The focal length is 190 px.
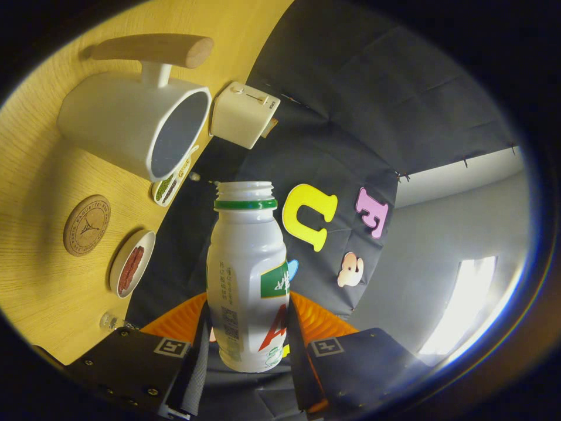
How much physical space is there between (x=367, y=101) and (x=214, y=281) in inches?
35.31

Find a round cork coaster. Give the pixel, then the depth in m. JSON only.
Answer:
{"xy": [87, 225], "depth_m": 0.131}

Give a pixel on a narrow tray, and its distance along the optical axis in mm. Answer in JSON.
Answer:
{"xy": [169, 187], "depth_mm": 389}

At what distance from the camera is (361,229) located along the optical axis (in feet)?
3.20

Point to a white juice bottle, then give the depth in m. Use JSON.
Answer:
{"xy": [247, 275], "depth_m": 0.091}

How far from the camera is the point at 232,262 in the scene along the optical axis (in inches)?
3.59

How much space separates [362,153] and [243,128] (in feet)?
2.38

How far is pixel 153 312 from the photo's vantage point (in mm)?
583

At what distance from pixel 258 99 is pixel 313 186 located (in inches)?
20.77

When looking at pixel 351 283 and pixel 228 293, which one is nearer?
pixel 228 293

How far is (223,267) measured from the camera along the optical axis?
93 millimetres

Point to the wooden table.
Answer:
(30,175)

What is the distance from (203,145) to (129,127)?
21.85 inches

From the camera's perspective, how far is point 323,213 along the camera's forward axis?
2.886 feet

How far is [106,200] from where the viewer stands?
0.534 feet

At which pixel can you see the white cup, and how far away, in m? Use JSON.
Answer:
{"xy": [136, 125], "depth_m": 0.068}

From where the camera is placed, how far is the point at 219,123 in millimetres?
481

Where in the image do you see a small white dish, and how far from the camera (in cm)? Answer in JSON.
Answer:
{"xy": [131, 263], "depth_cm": 29.6}

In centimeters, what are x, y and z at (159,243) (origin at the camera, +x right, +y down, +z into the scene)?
(-46.0, 14.2, 62.1)

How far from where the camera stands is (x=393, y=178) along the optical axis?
1078 millimetres

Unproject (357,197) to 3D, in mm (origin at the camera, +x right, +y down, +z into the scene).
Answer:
(411, -81, 958)

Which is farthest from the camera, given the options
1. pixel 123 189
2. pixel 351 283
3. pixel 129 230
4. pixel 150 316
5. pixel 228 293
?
pixel 351 283

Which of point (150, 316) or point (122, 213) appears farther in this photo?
point (150, 316)
